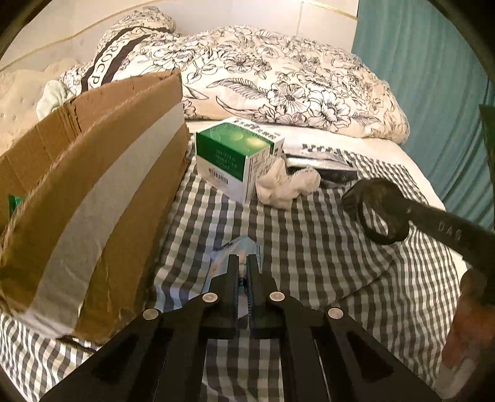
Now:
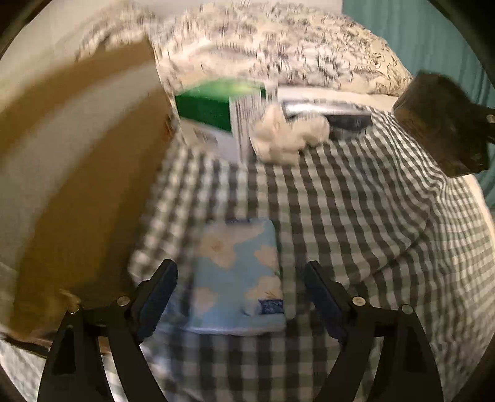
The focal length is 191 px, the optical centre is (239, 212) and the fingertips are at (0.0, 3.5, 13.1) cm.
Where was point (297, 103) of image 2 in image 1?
[297, 157]
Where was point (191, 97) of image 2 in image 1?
[211, 140]
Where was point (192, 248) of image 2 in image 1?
[200, 269]
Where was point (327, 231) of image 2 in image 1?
[307, 265]
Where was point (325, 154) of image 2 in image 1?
[314, 201]
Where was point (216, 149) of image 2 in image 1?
[225, 188]
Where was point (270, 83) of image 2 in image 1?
[278, 138]
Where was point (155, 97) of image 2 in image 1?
[179, 133]
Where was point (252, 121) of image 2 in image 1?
[260, 172]
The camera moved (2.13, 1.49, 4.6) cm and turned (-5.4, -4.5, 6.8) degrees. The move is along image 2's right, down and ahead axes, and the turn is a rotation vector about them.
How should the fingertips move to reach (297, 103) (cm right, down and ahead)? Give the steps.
Match in image 1: (297, 157)
Lens distortion: too large to triangulate
Estimated depth ≈ 17.8 cm
Right of the camera ≈ 6.3 cm
Down from the camera ≈ -11.9 cm
From the fingertips = (right, down, depth) - fingertips = (6.3, -11.9, 17.8) - (0.0, 3.5, 13.1) = (6.3, -15.4, 4.7) cm
If I closed now, would that point be between the fingertips? no
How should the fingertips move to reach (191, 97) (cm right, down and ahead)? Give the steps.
Match in image 1: (211, 140)
Lens distortion: too large to triangulate
Estimated depth ≈ 16.0 cm
Right of the camera ≈ -4.8 cm
Down from the camera ≈ -11.3 cm
From the fingertips = (right, down, depth) - fingertips = (-4.8, -11.3, 16.0) - (0.0, 3.5, 13.1) = (-4.8, -14.8, 2.9) cm
If I closed now, would that point be between the fingertips? no
